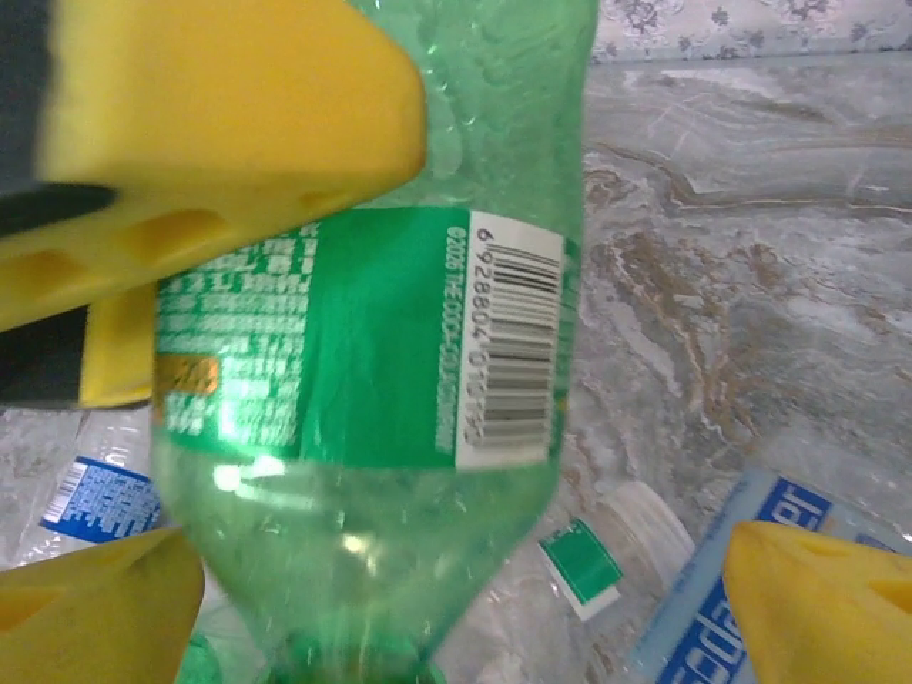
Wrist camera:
1. If the blue label @ [106, 502] slid steadily leftward across the picture while the green bottle @ [362, 369] stayed put, would their side-to-side gap shrink at first?
A. yes
B. no
B
2. Is it correct to say that the green bottle @ [362, 369] sits farther from the camera than the blue label @ [106, 502]?
A. yes
B. no
B
3. From the camera's view, is the claim 'the green bottle @ [362, 369] is not left of the blue label @ [106, 502]' mistaken?
A. no
B. yes
A
4. Switching sharp focus from the green bottle @ [362, 369] to the blue label @ [106, 502], should the focus distance move nearer or farther?
A. nearer
B. farther
B
